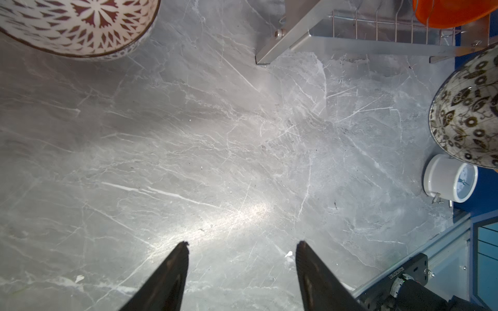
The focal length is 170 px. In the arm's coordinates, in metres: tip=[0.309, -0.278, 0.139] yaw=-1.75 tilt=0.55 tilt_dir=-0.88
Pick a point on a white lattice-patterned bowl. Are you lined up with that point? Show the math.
White lattice-patterned bowl: pixel (78, 26)
Going straight down, the gripper lands at: (206, 192)
Error right in the image: about -0.107 m
Error up in the image: about 0.147 m
Image right, in the arm's axes = (cos(yaw), sin(yaw)) = (cos(-1.75), sin(-1.75)) = (-0.178, -0.984)
Image up, in the arm's axes = (-sin(yaw), cos(yaw)) = (0.984, -0.178)
Move = error right * image right + error up * image up = -0.107 * (-0.178, -0.984) + 0.147 * (0.984, -0.178) = (0.164, 0.079) m
Goal = tip + move = (0.309, -0.278) + (0.164, 0.079) = (0.473, -0.199) m
Length of the move = sqrt(0.164^2 + 0.079^2) = 0.182 m
Lined up (within 0.02 m)? 0.182 >= 0.02, so no
